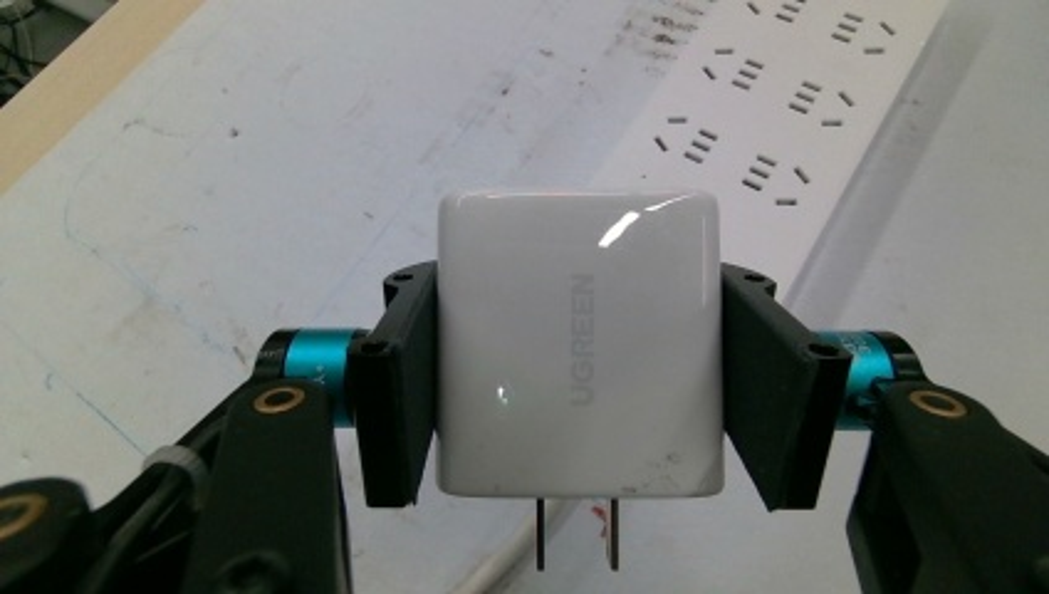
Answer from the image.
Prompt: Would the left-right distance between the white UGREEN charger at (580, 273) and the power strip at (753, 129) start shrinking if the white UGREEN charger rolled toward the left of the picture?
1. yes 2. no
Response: 2

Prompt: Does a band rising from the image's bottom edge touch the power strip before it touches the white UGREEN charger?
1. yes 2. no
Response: 2

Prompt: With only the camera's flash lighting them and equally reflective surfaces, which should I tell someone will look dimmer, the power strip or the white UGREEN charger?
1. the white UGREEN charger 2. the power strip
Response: 2

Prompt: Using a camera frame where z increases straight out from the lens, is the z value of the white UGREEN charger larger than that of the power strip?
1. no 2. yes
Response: 1

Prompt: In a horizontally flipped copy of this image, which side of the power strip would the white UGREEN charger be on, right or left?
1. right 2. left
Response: 1

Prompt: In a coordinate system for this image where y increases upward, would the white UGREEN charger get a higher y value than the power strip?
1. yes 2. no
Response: 2

